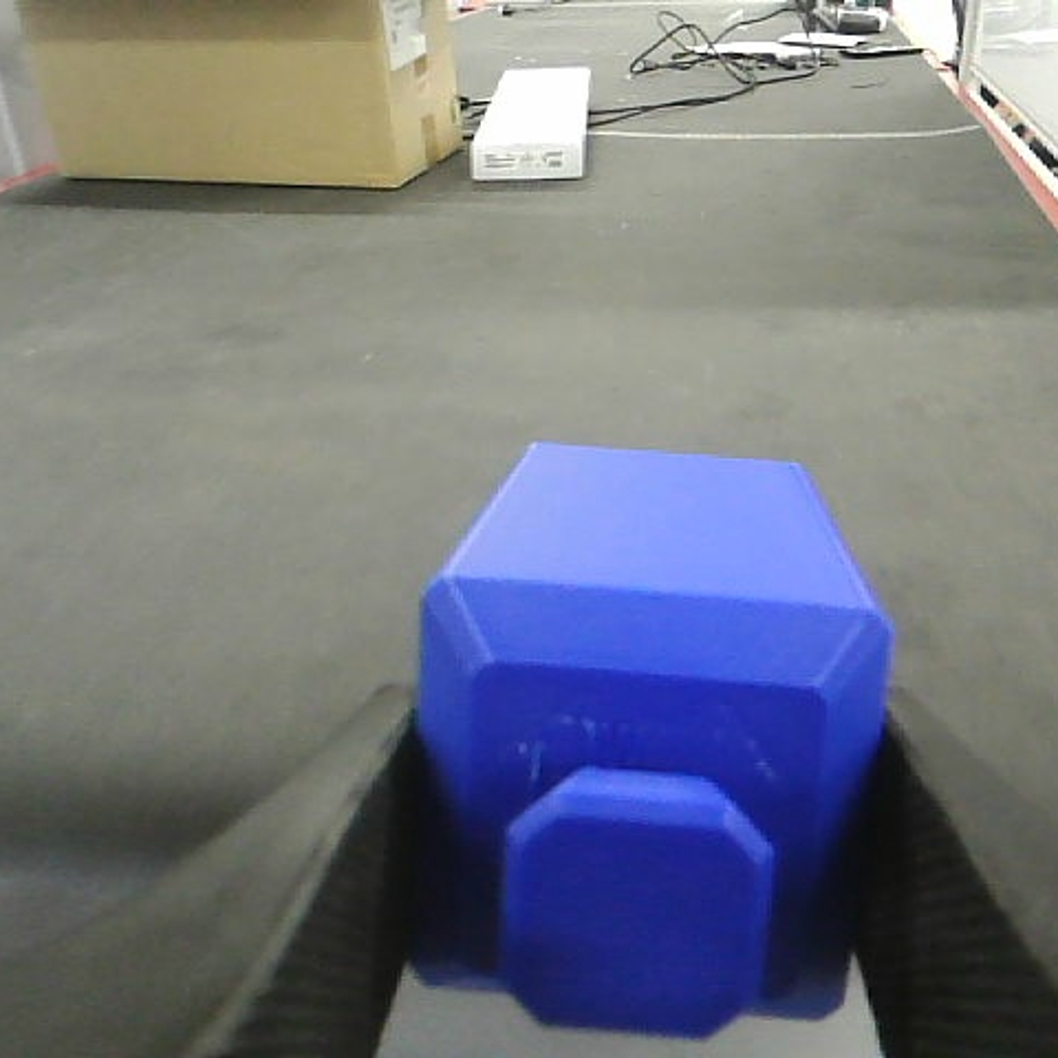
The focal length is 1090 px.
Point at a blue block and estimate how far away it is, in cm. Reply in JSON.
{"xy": [644, 611], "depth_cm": 10.5}
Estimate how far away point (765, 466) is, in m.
0.180
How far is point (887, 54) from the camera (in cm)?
227.0
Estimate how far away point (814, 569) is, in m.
0.117
